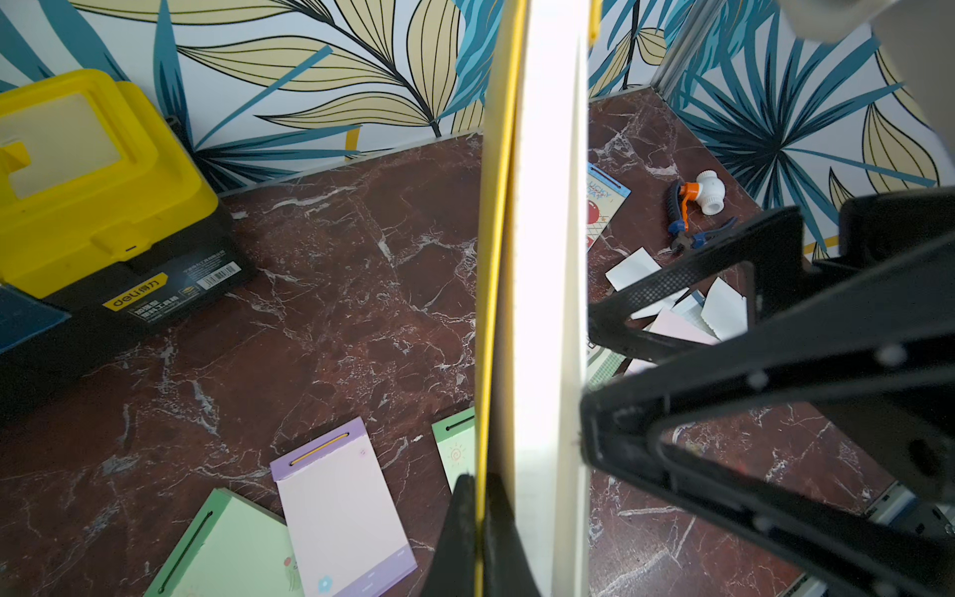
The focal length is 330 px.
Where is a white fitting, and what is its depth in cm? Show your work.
Location: (711, 195)
Endpoints: (709, 215), (711, 170)
Span in the image = √((711 - 709)² + (215 - 170)²) = 45 px
True span ≈ 7.7 cm
Distance = focal length × true span / span in the image = 330 × 7.7 / 45 = 56.5 cm
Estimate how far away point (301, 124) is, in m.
0.477
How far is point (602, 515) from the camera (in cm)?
37.2
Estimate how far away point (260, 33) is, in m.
0.377
